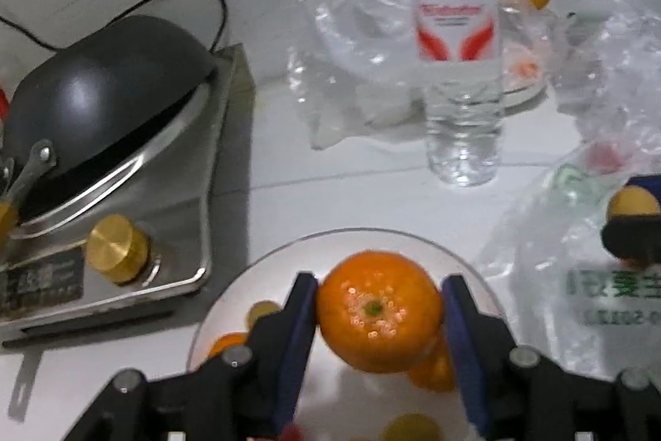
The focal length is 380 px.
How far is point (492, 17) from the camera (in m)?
0.222
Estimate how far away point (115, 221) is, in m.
0.186
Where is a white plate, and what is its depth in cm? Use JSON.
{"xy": [343, 403], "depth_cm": 18.1}
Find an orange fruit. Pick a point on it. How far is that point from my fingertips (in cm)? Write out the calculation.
Where the fingertips would meet: pixel (376, 289), depth: about 13.1 cm
Orange fruit: pixel (378, 300), depth: about 10.2 cm
Ahead = object depth - fingertip depth = 10.2 - 13.1 = -2.9 cm
Right of the fingertips: about 0.1 cm
Down from the fingertips: about -0.4 cm
Total distance = sqrt(ahead^2 + right^2 + down^2) = sqrt((-2.9)^2 + 0.1^2 + (-0.4)^2) = 2.9 cm
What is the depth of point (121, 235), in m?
0.182
